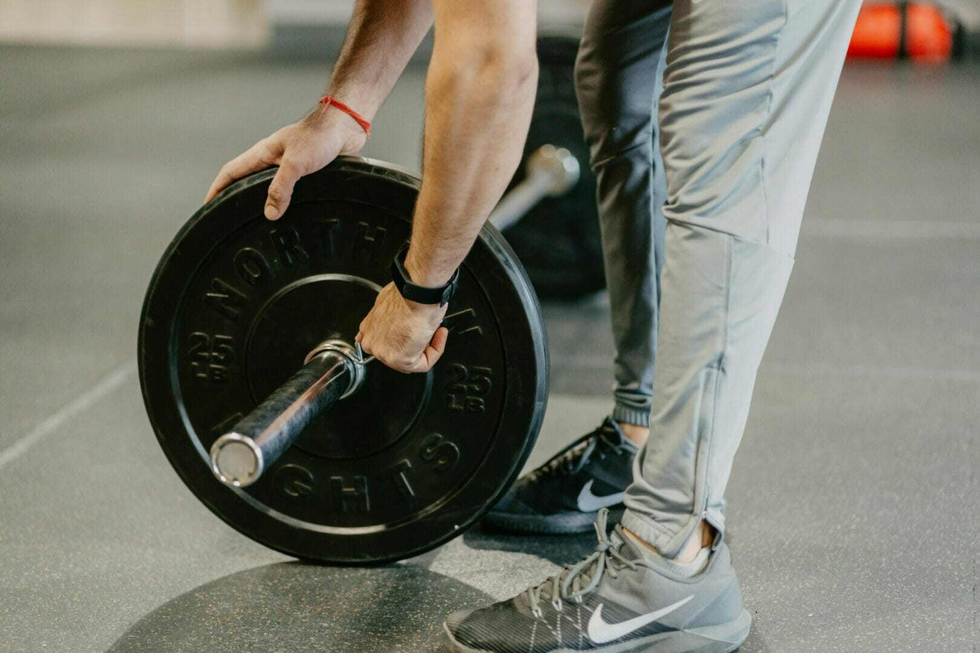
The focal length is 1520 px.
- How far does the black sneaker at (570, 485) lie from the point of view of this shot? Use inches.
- 73.7 inches
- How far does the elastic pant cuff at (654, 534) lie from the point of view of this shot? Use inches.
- 61.2 inches
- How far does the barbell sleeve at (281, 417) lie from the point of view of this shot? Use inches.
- 59.2 inches
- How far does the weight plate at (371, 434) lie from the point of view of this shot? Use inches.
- 66.8 inches
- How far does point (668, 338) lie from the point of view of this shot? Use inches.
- 60.3 inches
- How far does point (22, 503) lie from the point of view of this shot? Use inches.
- 76.5 inches
